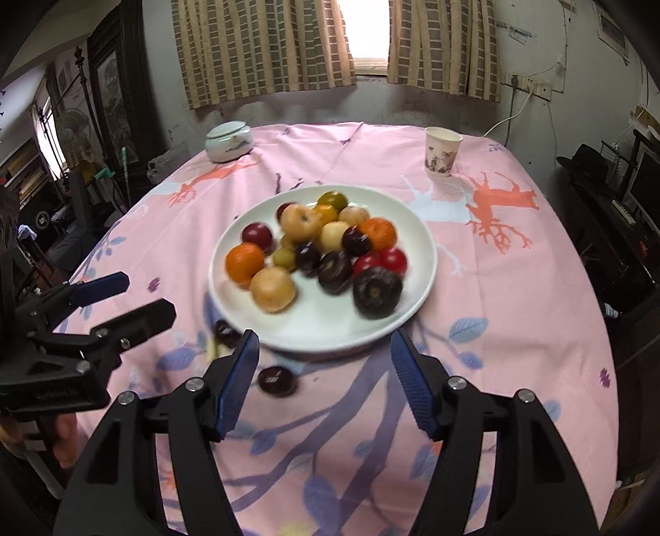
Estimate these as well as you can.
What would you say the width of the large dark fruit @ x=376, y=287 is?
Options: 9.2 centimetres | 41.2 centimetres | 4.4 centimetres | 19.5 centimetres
4.4 centimetres
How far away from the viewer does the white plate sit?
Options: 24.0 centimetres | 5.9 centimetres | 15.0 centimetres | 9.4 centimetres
24.0 centimetres
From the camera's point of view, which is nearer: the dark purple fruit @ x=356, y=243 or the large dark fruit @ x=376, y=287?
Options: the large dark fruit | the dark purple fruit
the large dark fruit
